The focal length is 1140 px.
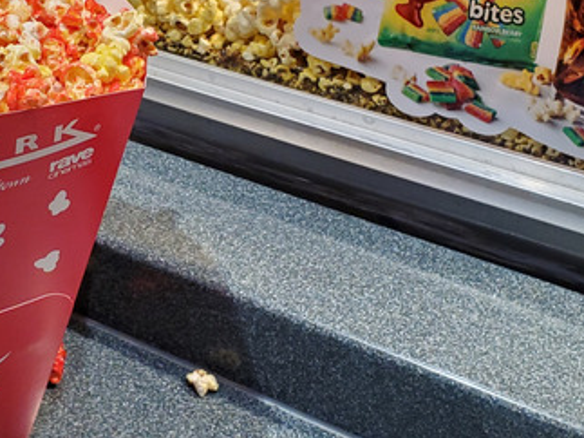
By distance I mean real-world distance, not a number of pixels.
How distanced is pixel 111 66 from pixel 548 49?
452 mm

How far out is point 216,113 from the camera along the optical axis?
1225 mm

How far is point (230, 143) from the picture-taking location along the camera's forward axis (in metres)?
1.23

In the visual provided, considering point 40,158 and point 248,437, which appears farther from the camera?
point 248,437

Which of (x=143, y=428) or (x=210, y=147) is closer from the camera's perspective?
(x=143, y=428)

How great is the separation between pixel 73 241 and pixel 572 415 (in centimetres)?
44

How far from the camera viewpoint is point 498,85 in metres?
1.10

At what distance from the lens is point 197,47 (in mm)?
1255

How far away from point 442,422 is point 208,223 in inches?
12.0

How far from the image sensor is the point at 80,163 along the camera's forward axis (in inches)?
30.3

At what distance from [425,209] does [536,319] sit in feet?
0.50

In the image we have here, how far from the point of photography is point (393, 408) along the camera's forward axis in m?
1.03

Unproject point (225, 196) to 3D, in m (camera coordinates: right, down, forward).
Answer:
(-0.07, -0.02, 1.21)

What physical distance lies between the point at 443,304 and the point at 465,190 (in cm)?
12

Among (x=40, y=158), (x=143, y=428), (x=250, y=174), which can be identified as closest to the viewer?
(x=40, y=158)

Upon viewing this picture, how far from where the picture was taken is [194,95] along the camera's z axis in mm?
1236

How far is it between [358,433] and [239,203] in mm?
278

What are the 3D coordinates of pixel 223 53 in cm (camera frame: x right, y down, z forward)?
(-7, -18, 125)

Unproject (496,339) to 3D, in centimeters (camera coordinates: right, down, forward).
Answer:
(18, 11, 105)

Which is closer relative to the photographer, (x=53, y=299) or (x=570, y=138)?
(x=53, y=299)

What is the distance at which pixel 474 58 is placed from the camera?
43.4 inches

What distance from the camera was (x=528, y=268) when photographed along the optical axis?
115 cm

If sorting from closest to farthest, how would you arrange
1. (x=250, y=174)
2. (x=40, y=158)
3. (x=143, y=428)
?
(x=40, y=158)
(x=143, y=428)
(x=250, y=174)
